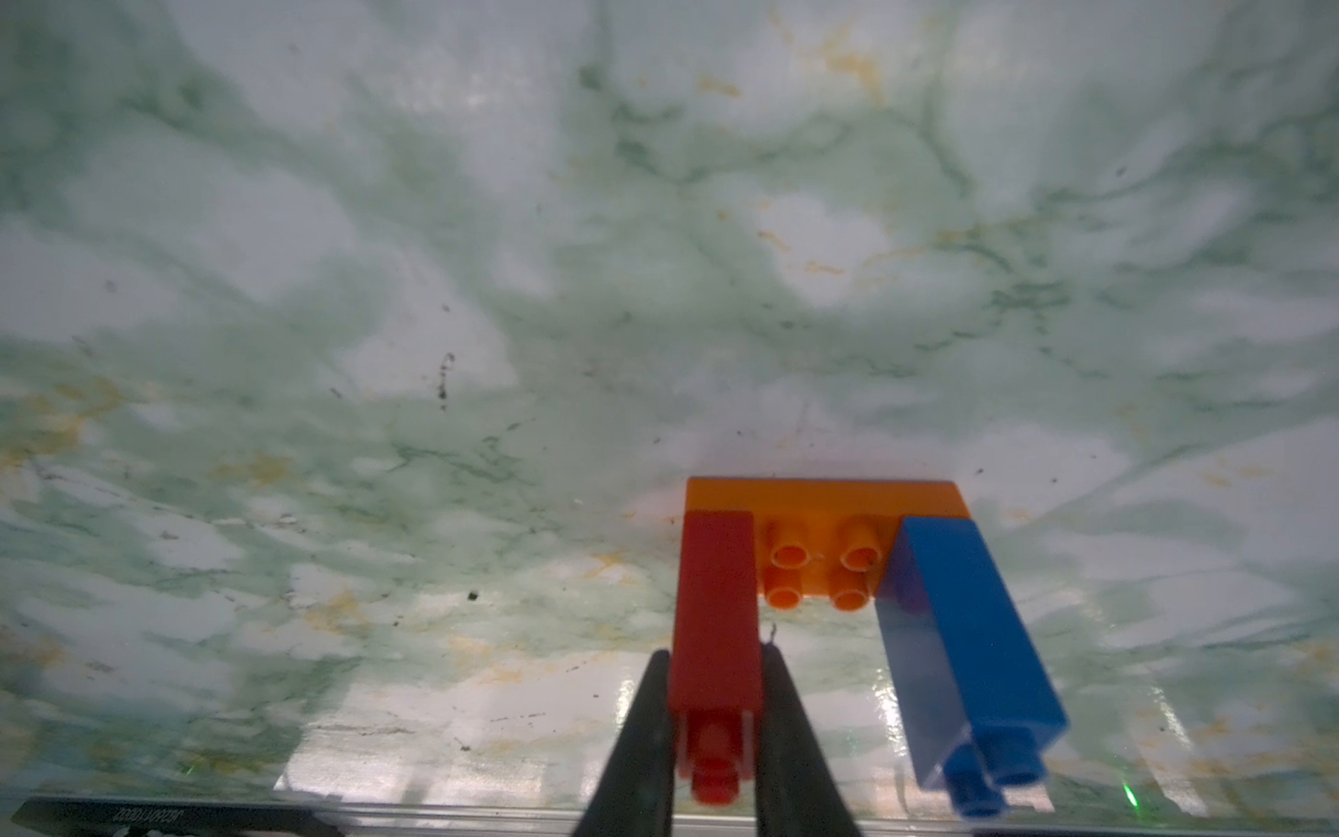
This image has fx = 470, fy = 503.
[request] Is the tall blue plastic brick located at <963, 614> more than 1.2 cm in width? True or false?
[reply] true
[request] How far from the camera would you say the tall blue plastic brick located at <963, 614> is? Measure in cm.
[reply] 8.1 cm
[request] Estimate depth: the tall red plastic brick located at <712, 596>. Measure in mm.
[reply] 85 mm
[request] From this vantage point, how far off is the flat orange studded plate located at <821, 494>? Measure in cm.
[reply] 10.3 cm
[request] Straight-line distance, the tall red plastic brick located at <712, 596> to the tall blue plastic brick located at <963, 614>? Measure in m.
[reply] 0.043 m
